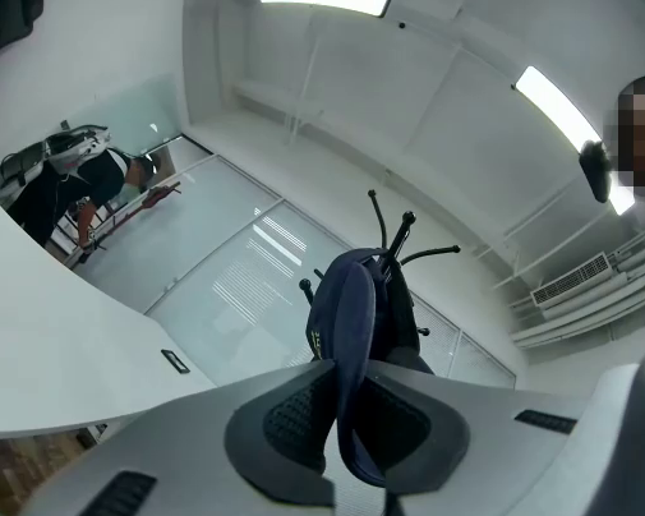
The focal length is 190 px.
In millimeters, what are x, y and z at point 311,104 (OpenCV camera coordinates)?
(-161, -1705, 1831)

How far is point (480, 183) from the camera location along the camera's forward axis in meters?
1.313

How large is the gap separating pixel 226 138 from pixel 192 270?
1703mm

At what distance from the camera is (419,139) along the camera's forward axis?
1.451 m

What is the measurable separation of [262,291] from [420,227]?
5.185ft

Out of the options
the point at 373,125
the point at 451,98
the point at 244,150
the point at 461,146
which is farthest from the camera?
the point at 244,150

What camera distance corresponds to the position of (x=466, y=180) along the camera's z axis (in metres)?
1.391

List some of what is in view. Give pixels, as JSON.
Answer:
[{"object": "cap", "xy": [353, 322]}]

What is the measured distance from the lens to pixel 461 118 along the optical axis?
1.110 m

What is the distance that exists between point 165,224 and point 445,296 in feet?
7.930

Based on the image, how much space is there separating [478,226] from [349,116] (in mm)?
1677

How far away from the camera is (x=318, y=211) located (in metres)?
1.675

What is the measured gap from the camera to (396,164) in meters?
1.666

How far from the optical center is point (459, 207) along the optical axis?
151.7 cm

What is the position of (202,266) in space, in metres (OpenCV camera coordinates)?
(-0.852, 0.054, 1.271)

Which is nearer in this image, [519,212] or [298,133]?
[519,212]

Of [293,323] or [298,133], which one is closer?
[293,323]

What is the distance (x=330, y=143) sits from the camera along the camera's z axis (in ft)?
6.851
